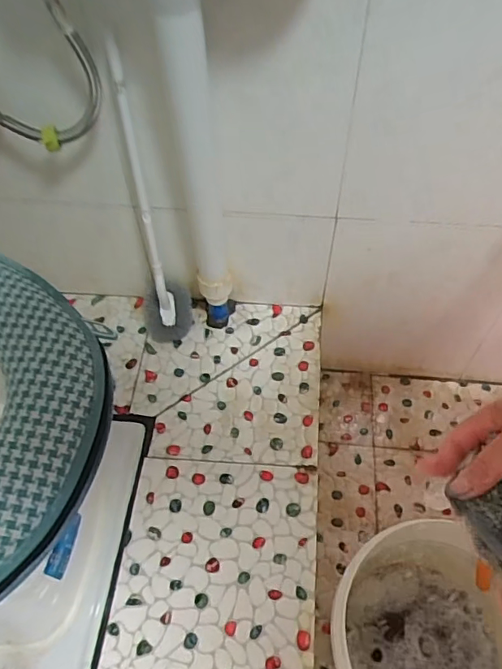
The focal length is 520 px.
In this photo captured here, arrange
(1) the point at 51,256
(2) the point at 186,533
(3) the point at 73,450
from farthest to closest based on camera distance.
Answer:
(1) the point at 51,256
(2) the point at 186,533
(3) the point at 73,450

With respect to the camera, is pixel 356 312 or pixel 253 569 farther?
pixel 356 312

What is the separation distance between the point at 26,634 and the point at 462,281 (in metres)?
0.805

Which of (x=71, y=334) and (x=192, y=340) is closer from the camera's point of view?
(x=71, y=334)

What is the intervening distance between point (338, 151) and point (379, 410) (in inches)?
22.33

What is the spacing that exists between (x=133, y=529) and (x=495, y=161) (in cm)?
68.3

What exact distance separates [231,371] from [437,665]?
514 millimetres

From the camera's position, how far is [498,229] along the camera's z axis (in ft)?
2.410

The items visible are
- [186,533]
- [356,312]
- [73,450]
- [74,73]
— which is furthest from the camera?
[356,312]

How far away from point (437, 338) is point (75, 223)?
663 mm

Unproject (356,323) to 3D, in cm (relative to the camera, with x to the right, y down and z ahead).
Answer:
(19.4, -2.0, 95.1)

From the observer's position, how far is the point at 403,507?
0.922 m

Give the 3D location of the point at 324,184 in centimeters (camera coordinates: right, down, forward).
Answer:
(9.9, -20.1, 69.3)

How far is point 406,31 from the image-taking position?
0.564m

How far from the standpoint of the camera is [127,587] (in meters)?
0.675

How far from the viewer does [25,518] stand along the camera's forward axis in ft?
1.144

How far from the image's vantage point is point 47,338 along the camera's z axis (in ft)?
1.385

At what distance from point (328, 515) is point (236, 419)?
0.270 metres

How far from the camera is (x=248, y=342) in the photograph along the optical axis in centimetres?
88.5

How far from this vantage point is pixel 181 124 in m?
0.610

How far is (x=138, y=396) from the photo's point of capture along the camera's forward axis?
839mm

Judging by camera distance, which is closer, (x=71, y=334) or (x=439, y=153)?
(x=71, y=334)

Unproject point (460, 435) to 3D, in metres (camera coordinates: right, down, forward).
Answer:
(0.154, 0.074, 0.379)
